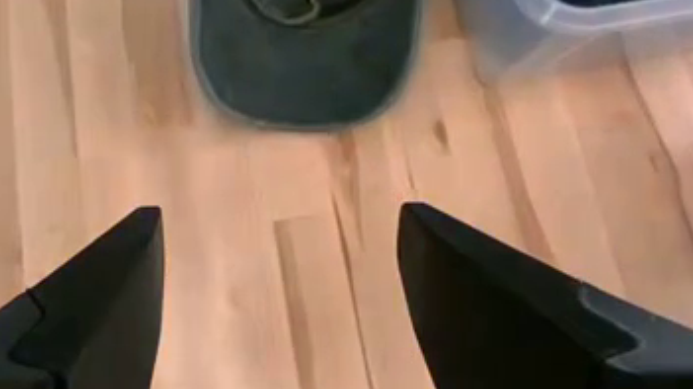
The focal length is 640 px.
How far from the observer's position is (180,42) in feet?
1.528

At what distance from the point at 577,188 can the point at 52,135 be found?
0.374 m

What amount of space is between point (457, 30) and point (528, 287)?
1.419ft

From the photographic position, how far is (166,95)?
18.01 inches

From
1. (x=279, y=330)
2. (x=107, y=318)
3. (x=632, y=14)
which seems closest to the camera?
(x=107, y=318)

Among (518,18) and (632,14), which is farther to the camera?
(518,18)

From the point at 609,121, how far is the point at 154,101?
1.063ft

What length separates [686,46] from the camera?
0.481 metres

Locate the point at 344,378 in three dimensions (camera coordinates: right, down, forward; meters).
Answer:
(-0.004, 0.118, 0.436)

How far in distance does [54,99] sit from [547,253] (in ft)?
1.198

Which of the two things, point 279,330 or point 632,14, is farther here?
point 279,330

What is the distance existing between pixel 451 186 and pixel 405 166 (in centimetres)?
3.3

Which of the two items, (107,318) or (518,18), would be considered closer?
(107,318)

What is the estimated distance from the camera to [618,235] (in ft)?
1.546

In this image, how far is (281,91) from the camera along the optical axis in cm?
45.3

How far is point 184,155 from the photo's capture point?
451 millimetres

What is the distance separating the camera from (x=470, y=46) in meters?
0.487

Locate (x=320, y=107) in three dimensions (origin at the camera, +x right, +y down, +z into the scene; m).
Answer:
(-0.019, -0.062, 0.455)

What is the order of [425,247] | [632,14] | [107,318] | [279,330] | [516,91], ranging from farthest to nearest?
[516,91] > [279,330] > [632,14] > [425,247] > [107,318]

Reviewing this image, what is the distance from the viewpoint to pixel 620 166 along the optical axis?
18.92 inches

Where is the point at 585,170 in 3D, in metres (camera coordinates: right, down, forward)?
(0.161, -0.018, 0.478)

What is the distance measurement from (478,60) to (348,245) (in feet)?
0.535

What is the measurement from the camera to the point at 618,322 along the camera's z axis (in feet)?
0.241
